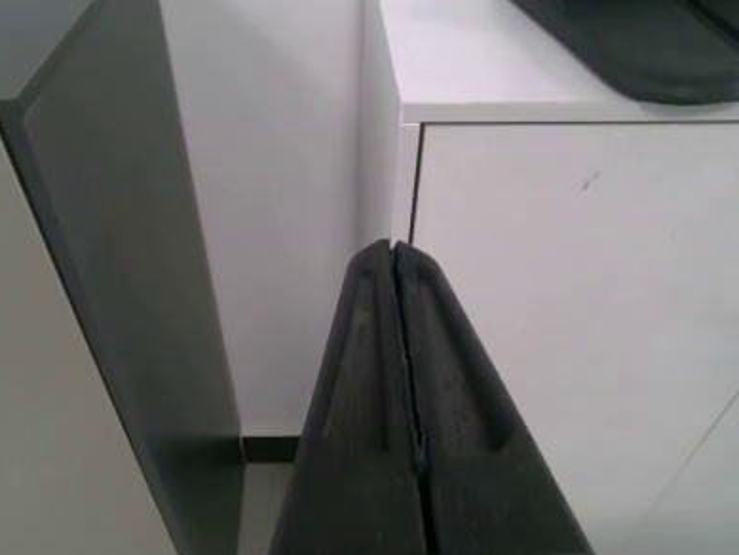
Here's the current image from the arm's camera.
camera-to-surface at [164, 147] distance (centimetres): 56.2
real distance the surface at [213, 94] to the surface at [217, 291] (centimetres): 27.3
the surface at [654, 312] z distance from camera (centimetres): 43.1
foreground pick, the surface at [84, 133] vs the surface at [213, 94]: surface at [84, 133]
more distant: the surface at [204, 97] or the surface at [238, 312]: surface at [238, 312]
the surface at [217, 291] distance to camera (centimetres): 79.1
